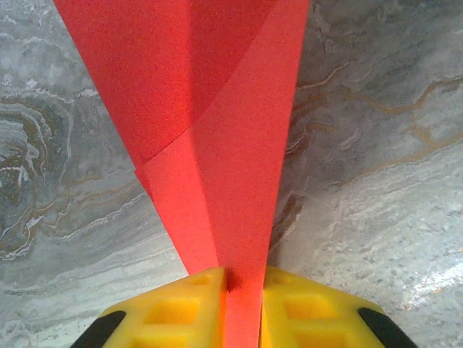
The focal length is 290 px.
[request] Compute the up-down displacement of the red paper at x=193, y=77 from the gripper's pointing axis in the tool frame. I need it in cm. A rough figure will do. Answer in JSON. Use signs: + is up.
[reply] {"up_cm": 6}
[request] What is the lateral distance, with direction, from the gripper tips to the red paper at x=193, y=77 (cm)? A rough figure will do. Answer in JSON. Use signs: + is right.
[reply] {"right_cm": -2}
